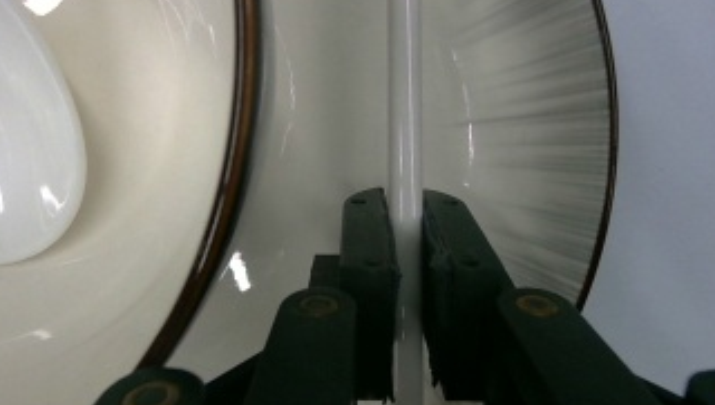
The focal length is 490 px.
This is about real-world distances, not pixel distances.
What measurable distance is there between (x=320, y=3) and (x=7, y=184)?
0.074 metres

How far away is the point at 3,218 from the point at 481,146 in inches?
3.98

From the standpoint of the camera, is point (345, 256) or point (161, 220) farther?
point (161, 220)

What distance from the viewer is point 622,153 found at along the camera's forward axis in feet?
0.405

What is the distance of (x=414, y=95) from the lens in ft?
0.350

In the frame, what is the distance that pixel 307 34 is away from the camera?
0.360 feet

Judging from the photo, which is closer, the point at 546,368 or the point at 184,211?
the point at 546,368

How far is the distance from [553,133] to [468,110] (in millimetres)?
19

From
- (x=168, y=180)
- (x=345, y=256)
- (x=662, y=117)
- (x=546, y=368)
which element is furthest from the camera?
(x=662, y=117)

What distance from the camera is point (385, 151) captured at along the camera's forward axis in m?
0.104

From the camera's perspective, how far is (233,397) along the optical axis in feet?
0.214

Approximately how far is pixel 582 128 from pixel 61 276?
112mm

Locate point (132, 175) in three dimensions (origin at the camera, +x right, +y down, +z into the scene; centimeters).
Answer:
(-4.6, -0.6, 10.0)

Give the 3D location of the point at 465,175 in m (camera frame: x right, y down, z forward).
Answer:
(0.023, -0.006, 0.103)

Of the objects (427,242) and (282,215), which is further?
(282,215)

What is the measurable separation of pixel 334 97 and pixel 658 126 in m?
0.083

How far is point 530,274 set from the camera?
4.21 inches

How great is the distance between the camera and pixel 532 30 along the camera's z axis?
98mm

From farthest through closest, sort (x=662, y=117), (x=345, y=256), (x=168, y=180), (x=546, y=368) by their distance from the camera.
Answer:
1. (x=662, y=117)
2. (x=168, y=180)
3. (x=345, y=256)
4. (x=546, y=368)

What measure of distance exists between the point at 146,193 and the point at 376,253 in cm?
5.2

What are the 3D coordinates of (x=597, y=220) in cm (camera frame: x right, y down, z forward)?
(4.8, 0.4, 9.7)

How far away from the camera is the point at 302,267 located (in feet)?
0.386

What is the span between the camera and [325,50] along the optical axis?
0.363ft
